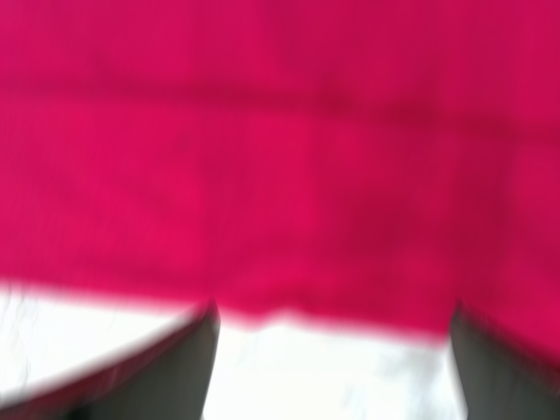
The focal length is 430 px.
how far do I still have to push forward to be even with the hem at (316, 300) About 4.5cm along the axis.
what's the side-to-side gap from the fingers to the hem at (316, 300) Looks like 0.8cm to the left.
